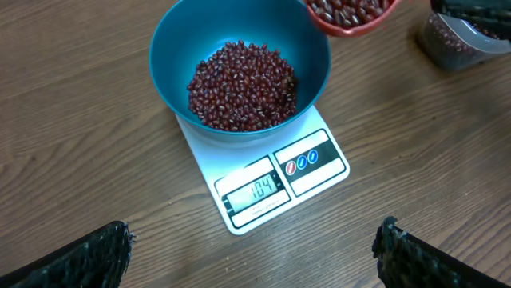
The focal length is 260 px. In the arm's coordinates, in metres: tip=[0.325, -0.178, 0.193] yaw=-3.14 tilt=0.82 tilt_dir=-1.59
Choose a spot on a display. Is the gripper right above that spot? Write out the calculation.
Display: at (254, 190)
Spot straight below the gripper: (249, 240)
Error right in the picture ≈ 0.004 m
Error up in the picture ≈ 0.051 m
Picture right, in the arm's axes = (cos(yaw), sin(yaw)) = (cos(-3.14), sin(-3.14)) = (-1.000, -0.002)
Picture up, in the arm's axes = (-sin(yaw), cos(yaw)) = (0.002, -1.000)
Move = error right × picture right + error up × picture up = 0.004 × (-1.000, -0.002) + 0.051 × (0.002, -1.000) = (-0.004, -0.051) m
Target = tip + move = (0.325, -0.178) + (-0.004, -0.051) = (0.321, -0.229) m
Distance to move = √((-0.004)² + (-0.051)²) = 0.051 m
Lined up (within 0.02 m)? 0.051 ≥ 0.02, so no
